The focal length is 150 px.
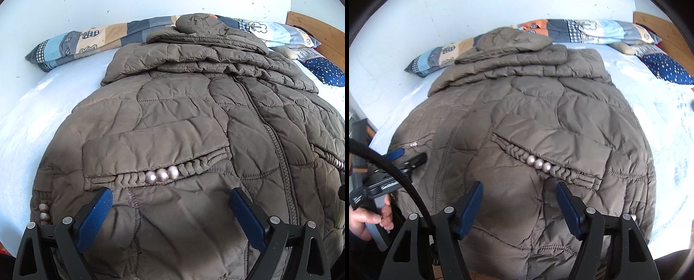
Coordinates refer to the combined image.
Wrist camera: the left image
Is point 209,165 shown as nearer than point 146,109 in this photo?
Yes

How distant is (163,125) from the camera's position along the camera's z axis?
0.143 meters

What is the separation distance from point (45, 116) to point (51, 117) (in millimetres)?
34

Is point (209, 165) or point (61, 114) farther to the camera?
point (61, 114)

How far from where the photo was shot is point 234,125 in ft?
0.476

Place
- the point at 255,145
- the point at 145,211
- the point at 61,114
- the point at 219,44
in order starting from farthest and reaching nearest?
1. the point at 61,114
2. the point at 219,44
3. the point at 255,145
4. the point at 145,211

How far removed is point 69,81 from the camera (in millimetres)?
379

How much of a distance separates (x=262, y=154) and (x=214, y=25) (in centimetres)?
35.8

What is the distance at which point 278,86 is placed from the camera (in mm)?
207

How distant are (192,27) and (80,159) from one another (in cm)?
33.7

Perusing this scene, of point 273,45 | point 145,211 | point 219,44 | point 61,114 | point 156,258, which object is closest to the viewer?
point 156,258

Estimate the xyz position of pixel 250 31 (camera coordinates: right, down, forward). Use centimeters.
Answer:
(41.0, -58.0, 54.6)

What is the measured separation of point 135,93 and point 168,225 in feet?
0.525

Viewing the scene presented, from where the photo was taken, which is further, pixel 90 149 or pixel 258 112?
pixel 258 112

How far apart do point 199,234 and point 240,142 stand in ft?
0.292

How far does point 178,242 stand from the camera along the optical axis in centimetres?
8.4

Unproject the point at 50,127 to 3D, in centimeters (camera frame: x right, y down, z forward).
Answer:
(-24.2, -2.8, 22.3)

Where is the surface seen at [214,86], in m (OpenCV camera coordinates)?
(0.061, -0.077, 0.200)

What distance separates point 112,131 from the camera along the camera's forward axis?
5.53 inches

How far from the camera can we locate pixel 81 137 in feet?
0.447

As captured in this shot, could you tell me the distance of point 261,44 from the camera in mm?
236

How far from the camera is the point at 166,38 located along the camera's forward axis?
24.9 centimetres

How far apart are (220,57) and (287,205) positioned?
229mm
